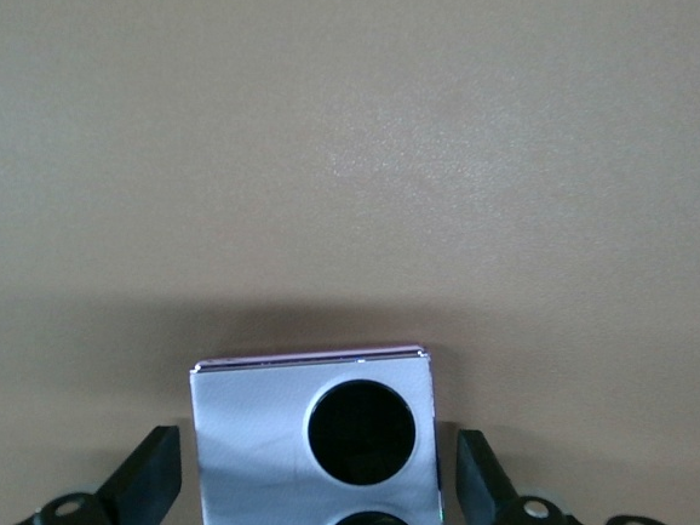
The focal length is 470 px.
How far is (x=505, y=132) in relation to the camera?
0.150 meters

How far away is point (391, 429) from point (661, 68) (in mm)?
141

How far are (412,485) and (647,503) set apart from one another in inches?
3.17

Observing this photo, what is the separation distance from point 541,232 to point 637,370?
2.15 inches

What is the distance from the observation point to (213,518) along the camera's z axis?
5.51 inches

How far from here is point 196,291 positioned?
155 mm

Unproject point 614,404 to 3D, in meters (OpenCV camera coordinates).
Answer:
(0.086, 0.046, 0.152)

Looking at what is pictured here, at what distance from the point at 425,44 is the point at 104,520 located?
15.6cm

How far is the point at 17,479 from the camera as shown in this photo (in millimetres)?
159

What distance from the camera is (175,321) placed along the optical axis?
156 mm

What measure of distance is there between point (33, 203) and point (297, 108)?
0.308 feet

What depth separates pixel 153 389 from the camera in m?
0.157

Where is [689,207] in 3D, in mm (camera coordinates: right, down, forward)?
(109, -17, 149)

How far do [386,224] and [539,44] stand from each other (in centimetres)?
7.5

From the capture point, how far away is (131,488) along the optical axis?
0.119 m

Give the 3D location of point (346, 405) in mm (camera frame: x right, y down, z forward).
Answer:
(-1, 42, 139)

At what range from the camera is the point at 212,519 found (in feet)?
0.459

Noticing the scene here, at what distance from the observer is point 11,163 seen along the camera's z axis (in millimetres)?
155
